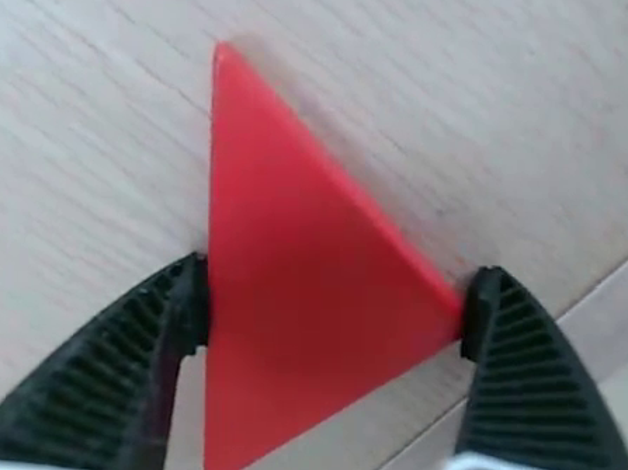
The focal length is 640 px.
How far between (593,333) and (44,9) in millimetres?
114

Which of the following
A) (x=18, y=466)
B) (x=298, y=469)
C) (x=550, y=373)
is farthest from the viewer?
(x=298, y=469)

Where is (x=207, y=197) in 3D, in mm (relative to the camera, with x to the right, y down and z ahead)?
(-19, -7, 111)

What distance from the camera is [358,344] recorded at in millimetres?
124

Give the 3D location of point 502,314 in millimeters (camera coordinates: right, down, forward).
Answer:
(31, 13, 109)

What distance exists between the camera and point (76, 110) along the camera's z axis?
0.102m

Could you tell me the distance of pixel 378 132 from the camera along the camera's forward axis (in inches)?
4.17

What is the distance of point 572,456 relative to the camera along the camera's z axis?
0.278 ft

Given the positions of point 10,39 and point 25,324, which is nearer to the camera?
point 10,39

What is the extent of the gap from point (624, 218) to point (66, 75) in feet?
0.320

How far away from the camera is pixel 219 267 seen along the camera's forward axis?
115mm

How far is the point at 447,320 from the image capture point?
122mm

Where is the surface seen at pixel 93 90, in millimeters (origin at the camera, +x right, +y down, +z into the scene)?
(-36, -24, 101)

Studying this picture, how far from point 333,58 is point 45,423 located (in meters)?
0.067

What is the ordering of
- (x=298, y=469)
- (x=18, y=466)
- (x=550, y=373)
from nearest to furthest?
1. (x=18, y=466)
2. (x=550, y=373)
3. (x=298, y=469)

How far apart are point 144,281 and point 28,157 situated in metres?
0.029

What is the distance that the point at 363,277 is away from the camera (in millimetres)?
116

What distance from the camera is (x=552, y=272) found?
0.121 metres

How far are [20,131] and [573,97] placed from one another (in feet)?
0.298

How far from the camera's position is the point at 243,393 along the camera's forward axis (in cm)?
13.0

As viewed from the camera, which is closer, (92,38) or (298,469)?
(92,38)

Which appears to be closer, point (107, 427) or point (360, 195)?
point (107, 427)

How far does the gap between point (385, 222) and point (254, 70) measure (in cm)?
3.5
